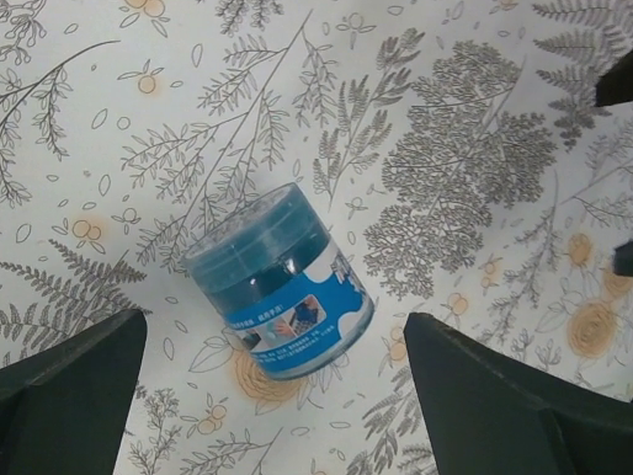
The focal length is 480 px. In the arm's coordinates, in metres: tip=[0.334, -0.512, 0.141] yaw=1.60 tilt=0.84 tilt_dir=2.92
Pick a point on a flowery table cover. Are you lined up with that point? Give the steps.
Flowery table cover: at (89, 115)
Going straight down, the gripper lands at: (241, 297)
Offset right in the image ≈ -0.065 m
Offset up in the image ≈ 0.084 m
Image right, in the arm's axes = (cos(yaw), sin(yaw)) = (cos(1.60), sin(1.60)) = (-0.029, 1.000)
Image up, in the arm's axes = (-sin(yaw), cos(yaw)) = (-1.000, -0.029)
Move = offset right × image right + offset up × image up = -0.065 × (-0.029, 1.000) + 0.084 × (-1.000, -0.029) = (-0.082, -0.067) m
Goal = tip + move = (0.334, -0.512) + (-0.082, -0.067) = (0.252, -0.579) m
Length of the move = √((-0.082)² + (-0.067)²) = 0.106 m
Lined up (within 0.02 m)? 0.106 ≥ 0.02, so no
